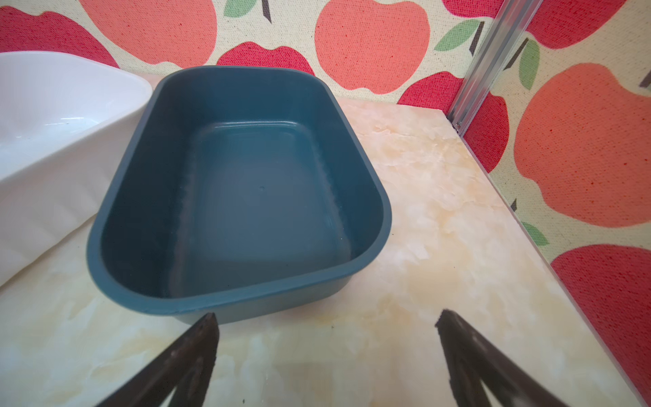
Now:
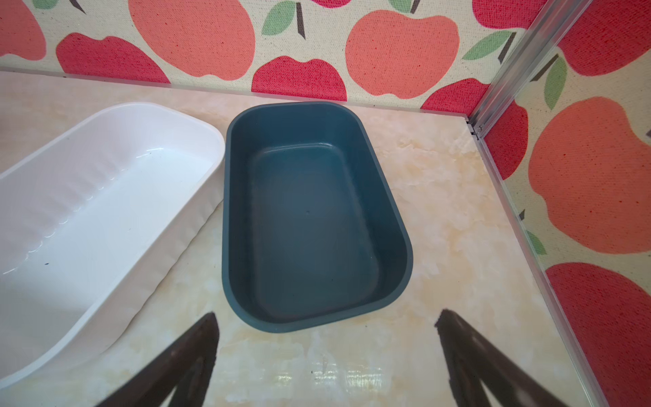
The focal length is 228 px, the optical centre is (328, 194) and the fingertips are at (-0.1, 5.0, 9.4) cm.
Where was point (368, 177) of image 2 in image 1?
[336, 142]
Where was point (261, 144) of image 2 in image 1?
[210, 115]
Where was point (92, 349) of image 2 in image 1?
out of view
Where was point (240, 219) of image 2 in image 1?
[164, 186]
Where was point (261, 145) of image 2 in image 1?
[211, 118]
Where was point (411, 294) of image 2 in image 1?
[394, 282]
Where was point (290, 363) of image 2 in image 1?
[210, 388]
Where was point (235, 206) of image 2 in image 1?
[154, 162]
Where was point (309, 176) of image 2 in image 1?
[268, 153]
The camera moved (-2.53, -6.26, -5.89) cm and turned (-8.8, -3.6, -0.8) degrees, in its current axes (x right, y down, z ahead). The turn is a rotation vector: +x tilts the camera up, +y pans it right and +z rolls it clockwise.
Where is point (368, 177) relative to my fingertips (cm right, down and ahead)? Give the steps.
In image 1: (336, 142)
Lens distortion: small
Without the rotation = (336, 142) rotated by (8.8, 3.6, 0.8) degrees = (352, 103)
Parallax in y = 103 - 177 = -74 px
Pixels from centre = 103 - 194 = -91 px
Depth = (focal length * move down - pixels from centre * move ahead) / parallax = (228 * (-6.26) - (-91) * (-5.89)) / (-74) = (-1427.28 - 535.99) / (-74) = -1963.27 / (-74) = 26.5 cm
Right of the camera ≈ 4.6 cm
Down from the camera ≈ -1.8 cm
From the fingertips = (right, down, depth) - fingertips = (4.6, -1.8, 26.5) - (-0.1, 5.0, 9.4) = (4.7, -6.8, 17.1) cm
Between the fingers? no
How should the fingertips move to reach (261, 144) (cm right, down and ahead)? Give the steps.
In image 1: (210, 115)
Lens distortion: small
Without the rotation = (210, 115) rotated by (8.8, 3.6, 0.8) degrees = (222, 75)
Parallax in y = 75 - 144 = -69 px
Pixels from centre = 75 - 194 = -119 px
Depth = (focal length * move down - pixels from centre * move ahead) / parallax = (228 * (-6.26) - (-119) * (-5.89)) / (-69) = (-1427.28 - 700.91) / (-69) = -2128.19 / (-69) = 30.8 cm
Right of the camera ≈ -9.1 cm
Down from the camera ≈ -6.4 cm
From the fingertips = (right, down, depth) - fingertips = (-9.1, -6.4, 30.8) - (-0.1, 5.0, 9.4) = (-9.0, -11.4, 21.4) cm
Between the fingers? no
